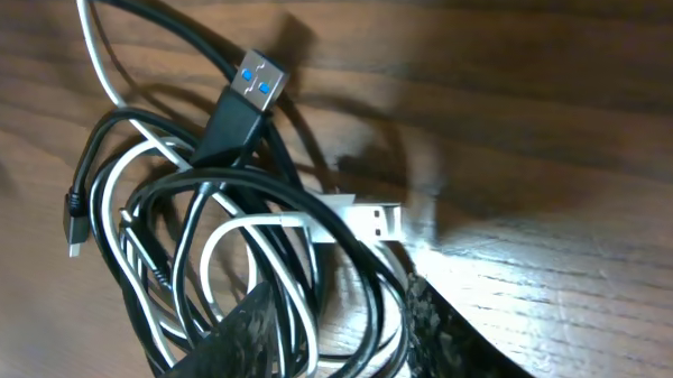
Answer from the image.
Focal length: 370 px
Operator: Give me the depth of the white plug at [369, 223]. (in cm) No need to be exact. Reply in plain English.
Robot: In this image, the depth of the white plug at [369, 223] is roughly 10 cm.
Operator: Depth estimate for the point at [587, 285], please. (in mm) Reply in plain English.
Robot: The z-distance from the camera to the point at [587, 285] is 97 mm.
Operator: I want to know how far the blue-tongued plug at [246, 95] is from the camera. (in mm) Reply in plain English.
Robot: From the viewpoint of this photo, the blue-tongued plug at [246, 95] is 100 mm away.
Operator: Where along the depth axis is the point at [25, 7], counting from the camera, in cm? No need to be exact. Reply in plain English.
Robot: The depth of the point at [25, 7] is 14 cm.
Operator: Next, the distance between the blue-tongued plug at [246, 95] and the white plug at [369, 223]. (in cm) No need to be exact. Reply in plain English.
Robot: distance from the blue-tongued plug at [246, 95] to the white plug at [369, 223] is roughly 5 cm
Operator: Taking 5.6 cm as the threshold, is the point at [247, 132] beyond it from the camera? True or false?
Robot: true
